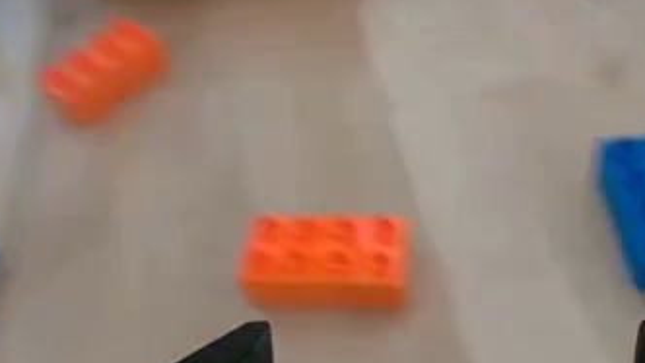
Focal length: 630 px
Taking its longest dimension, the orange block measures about 0.07 metres.
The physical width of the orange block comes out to 0.04 metres.
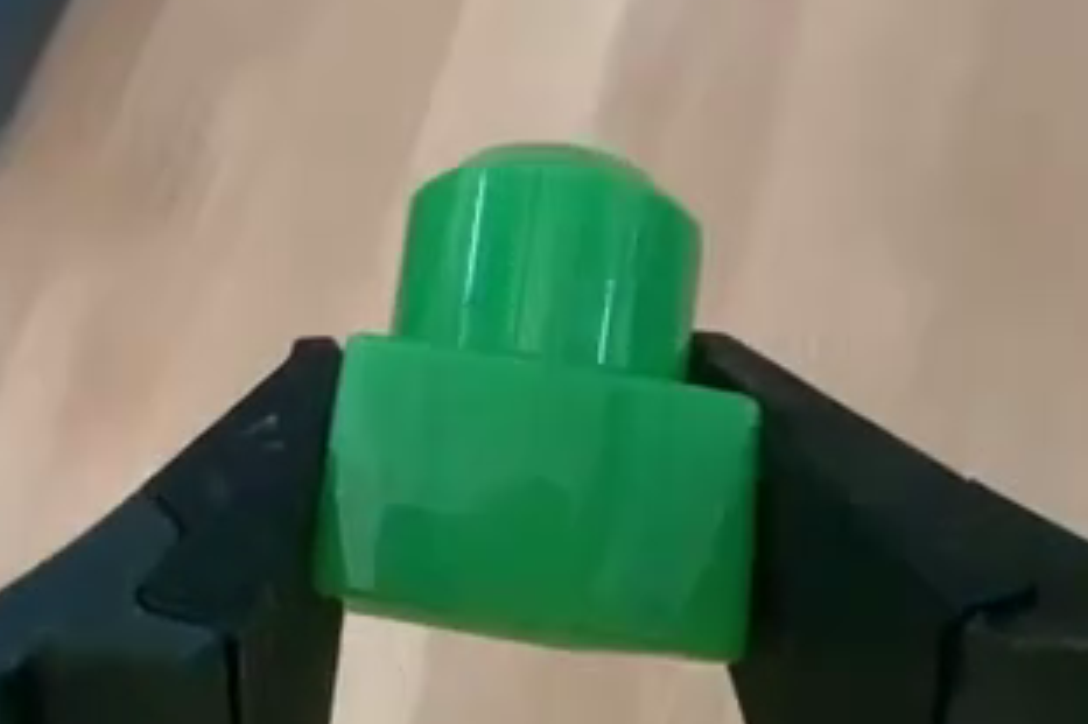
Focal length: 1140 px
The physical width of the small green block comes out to 0.03 metres.
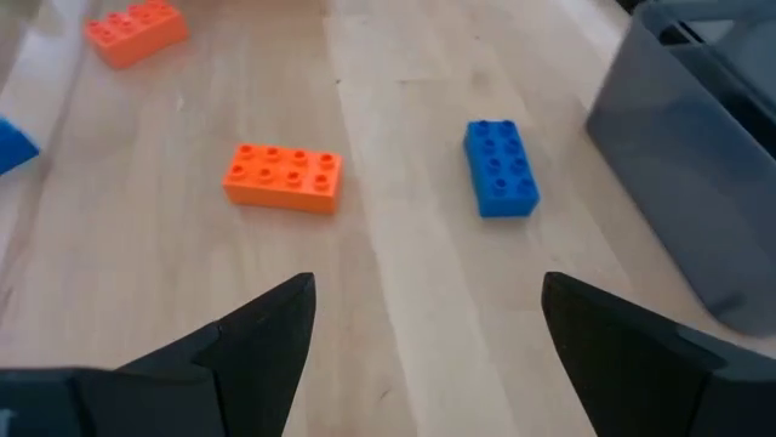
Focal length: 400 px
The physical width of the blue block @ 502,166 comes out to 0.04 metres.
